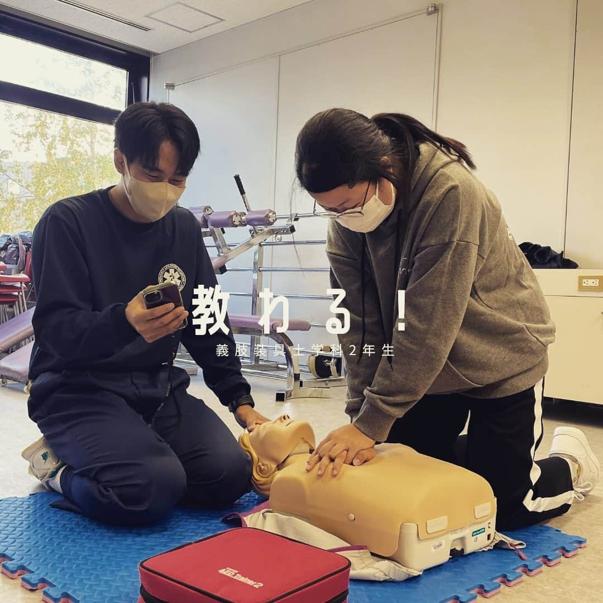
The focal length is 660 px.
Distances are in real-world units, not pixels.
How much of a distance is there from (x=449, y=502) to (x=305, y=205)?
389 centimetres

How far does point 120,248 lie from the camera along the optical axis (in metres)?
1.80

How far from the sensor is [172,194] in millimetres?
1766

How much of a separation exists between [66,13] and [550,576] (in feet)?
18.5

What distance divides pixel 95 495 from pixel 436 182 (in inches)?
42.5

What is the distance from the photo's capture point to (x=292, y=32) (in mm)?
5230

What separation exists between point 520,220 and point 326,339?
169 cm

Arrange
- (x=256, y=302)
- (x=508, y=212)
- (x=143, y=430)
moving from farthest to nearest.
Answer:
(x=256, y=302) > (x=508, y=212) > (x=143, y=430)

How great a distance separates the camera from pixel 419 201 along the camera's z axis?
148cm

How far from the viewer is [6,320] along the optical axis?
5.26 metres

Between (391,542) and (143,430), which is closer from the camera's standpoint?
(391,542)

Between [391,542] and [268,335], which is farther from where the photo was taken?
[268,335]

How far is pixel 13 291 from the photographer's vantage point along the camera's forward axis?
184 inches

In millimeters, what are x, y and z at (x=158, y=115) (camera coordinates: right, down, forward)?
(-367, -477, 1692)

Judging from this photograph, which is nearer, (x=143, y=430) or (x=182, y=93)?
(x=143, y=430)

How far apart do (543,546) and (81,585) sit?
1053 mm

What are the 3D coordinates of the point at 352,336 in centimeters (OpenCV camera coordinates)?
(13, 9, 172)

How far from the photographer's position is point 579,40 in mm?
3674

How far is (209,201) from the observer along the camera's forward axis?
235 inches

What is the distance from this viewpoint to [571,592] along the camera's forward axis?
1.36 meters

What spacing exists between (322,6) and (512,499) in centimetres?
434

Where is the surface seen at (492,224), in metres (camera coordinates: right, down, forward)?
(0.44, -0.18, 1.52)

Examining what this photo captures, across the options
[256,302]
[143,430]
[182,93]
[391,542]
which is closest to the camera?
[391,542]
